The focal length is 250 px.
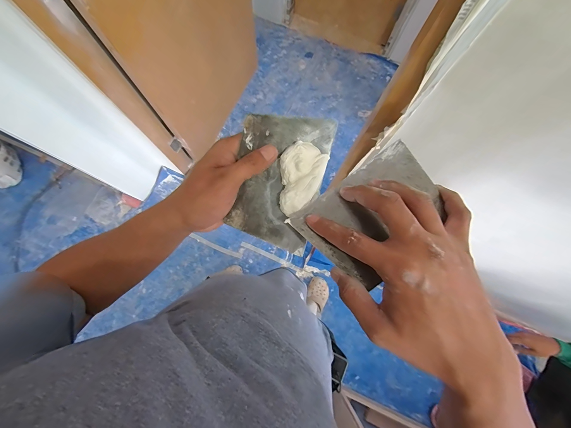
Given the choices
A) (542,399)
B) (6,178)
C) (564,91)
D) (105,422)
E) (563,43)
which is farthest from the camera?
(6,178)

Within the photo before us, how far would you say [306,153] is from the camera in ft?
0.844

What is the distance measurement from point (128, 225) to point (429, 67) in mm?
390

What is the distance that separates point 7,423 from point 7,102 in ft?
4.808

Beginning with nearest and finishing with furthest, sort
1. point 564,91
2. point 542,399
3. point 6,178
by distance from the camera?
1. point 564,91
2. point 542,399
3. point 6,178

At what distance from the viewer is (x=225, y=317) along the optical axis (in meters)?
0.334

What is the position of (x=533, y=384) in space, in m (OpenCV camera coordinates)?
(1.110, 0.764, 1.173)

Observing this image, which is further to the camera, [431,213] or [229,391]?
[229,391]

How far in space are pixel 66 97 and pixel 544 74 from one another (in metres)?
1.605

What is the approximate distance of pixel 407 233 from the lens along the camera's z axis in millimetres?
201

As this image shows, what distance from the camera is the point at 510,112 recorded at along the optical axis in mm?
318

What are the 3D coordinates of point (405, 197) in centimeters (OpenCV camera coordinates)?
(10.4, -1.4, 22.2)

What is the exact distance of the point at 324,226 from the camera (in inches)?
9.32

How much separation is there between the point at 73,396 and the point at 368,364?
4.907 feet

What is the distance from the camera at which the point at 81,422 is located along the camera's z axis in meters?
0.173

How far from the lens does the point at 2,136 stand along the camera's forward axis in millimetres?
1589

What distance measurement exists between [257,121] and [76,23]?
77.8 centimetres

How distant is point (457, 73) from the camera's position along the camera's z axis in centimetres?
30.1

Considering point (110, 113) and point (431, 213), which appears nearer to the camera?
point (431, 213)

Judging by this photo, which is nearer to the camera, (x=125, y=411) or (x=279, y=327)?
(x=125, y=411)

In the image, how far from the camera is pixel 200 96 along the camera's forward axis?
4.540 ft

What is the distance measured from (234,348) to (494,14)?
0.431 metres

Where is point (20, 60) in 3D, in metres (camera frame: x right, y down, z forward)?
(-1.040, -0.603, 0.970)
